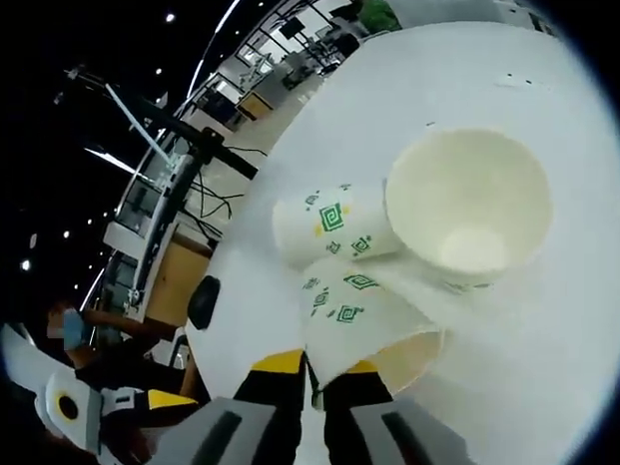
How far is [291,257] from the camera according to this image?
163mm

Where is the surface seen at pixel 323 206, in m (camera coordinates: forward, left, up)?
(0.144, -0.010, 0.018)

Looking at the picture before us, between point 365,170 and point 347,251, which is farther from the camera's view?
point 365,170

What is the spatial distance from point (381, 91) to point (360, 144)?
152 millimetres

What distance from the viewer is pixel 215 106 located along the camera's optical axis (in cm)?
456.7

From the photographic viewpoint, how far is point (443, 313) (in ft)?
0.366

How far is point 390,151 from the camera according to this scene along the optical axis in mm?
215

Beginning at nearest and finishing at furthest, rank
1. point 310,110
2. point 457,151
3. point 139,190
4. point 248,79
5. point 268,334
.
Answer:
point 457,151 → point 268,334 → point 310,110 → point 248,79 → point 139,190

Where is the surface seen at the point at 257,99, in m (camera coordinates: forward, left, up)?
(3.502, 1.057, 2.698)

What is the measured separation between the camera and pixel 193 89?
4087mm

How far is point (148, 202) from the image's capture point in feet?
14.754

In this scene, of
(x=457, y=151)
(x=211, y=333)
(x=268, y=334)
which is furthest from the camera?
(x=211, y=333)

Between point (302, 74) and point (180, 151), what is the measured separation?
374.1 cm

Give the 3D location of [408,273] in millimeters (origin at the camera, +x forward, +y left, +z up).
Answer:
(143, -74, -30)

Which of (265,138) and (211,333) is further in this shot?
(265,138)

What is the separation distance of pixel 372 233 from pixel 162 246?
5.869ft

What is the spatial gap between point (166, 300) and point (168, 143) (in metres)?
5.138

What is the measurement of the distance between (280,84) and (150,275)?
4128 millimetres

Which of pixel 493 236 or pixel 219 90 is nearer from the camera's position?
pixel 493 236

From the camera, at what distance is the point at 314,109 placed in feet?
1.442

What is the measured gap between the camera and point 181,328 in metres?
0.739

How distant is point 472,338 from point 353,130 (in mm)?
296

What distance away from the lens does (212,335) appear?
284 millimetres
